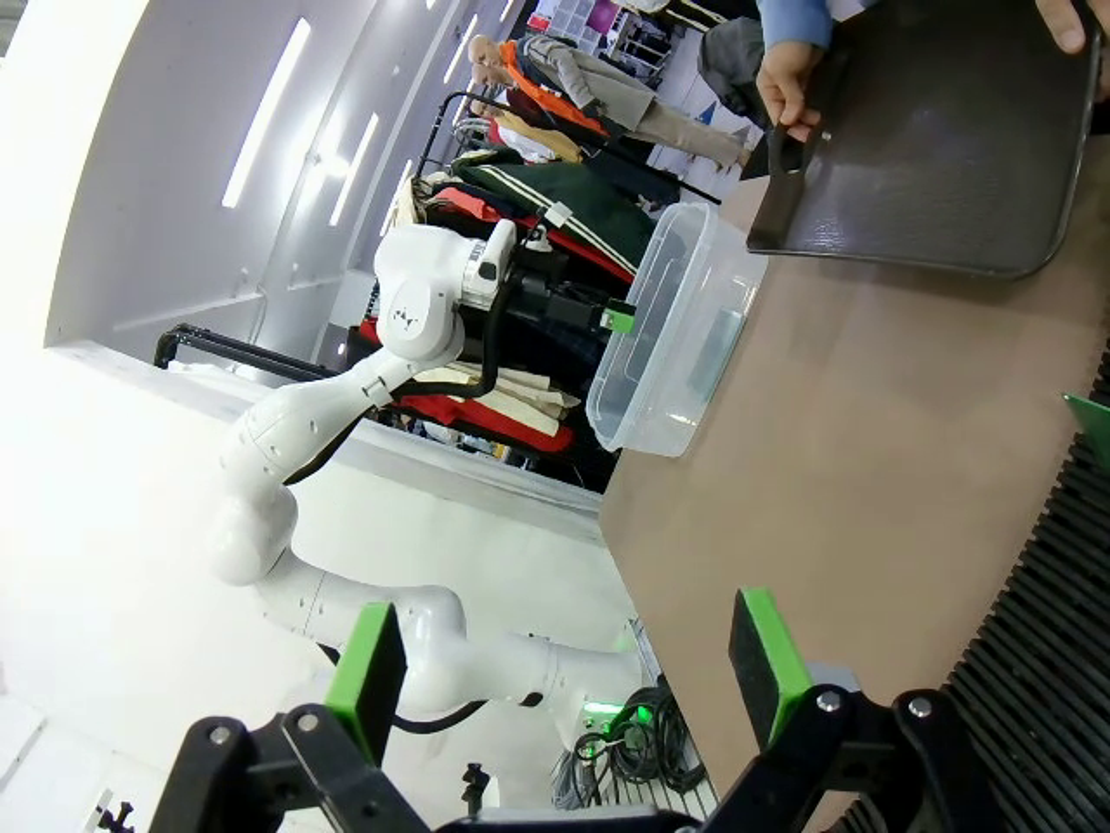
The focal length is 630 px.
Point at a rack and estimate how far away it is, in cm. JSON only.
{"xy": [1058, 644], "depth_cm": 22.4}
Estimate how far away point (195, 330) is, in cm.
206.5
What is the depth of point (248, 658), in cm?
207.1
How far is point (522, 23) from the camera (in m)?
6.863
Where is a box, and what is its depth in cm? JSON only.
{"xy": [677, 332], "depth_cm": 70.5}
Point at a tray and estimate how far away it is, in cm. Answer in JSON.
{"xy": [946, 141], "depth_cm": 41.2}
